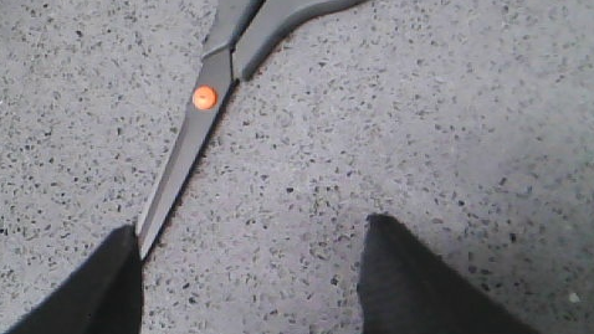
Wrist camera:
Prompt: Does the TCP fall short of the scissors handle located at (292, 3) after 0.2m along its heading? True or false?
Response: False.

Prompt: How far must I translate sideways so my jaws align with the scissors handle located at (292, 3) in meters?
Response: Right: 0.018m.

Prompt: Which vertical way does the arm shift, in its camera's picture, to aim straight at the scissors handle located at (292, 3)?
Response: Up.

